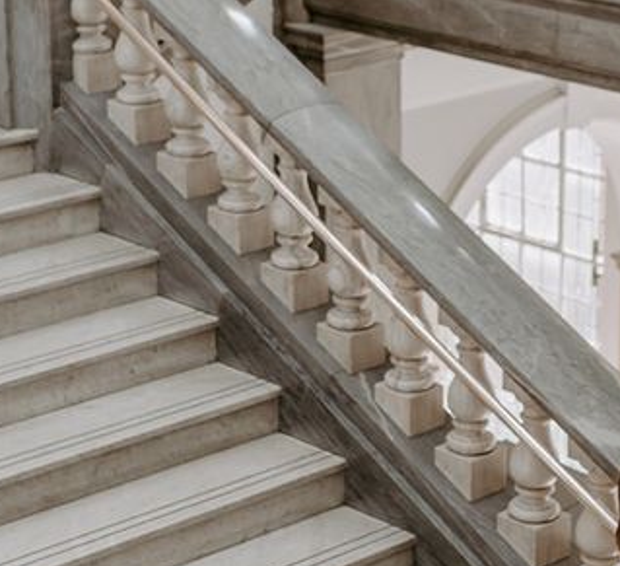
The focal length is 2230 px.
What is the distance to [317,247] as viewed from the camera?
8.80 meters

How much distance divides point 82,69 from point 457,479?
2.26 m

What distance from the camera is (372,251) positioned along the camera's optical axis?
25.1 feet

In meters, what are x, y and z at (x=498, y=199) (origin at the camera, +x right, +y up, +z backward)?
(1.71, 0.76, -20.17)

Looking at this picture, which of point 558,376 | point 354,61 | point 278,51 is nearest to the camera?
point 558,376

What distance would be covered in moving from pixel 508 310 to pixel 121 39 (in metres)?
2.11

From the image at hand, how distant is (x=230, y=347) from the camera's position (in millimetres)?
7901

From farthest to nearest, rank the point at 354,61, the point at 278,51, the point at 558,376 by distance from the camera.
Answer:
1. the point at 354,61
2. the point at 278,51
3. the point at 558,376

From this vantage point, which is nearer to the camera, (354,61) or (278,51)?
(278,51)

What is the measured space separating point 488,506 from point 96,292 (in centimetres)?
167

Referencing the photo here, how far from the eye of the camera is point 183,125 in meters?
8.09

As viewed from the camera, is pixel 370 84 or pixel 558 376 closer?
pixel 558 376

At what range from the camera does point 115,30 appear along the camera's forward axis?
853cm

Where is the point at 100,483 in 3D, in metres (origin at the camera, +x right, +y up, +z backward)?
(-0.68, -0.65, -7.31)

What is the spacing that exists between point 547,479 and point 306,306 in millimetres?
1201

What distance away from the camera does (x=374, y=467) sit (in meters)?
7.45

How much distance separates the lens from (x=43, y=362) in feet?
24.7

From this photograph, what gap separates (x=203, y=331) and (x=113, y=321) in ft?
1.03

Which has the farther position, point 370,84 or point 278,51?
point 370,84

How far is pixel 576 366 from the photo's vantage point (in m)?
6.73

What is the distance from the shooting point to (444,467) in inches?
287

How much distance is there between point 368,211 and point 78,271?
1.23m

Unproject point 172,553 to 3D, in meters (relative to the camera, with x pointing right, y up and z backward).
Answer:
(-0.44, -0.85, -7.12)
